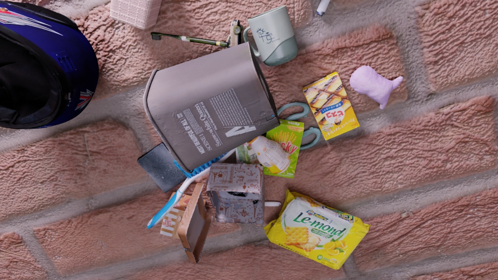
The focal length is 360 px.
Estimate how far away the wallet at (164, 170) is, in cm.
94.0
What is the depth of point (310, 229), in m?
0.92
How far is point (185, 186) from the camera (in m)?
0.85
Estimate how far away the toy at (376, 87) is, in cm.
79.9
